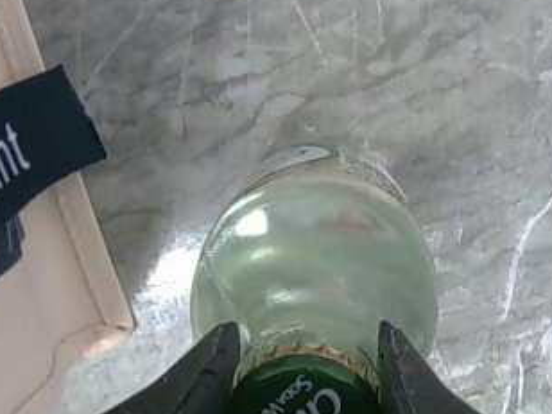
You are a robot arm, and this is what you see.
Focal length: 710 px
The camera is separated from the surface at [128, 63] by 281 mm.
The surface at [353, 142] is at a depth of 282 mm.
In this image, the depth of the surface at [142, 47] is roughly 279 mm.
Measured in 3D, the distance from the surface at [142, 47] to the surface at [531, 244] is 175 mm.
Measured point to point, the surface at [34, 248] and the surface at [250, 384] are 189 mm apart.
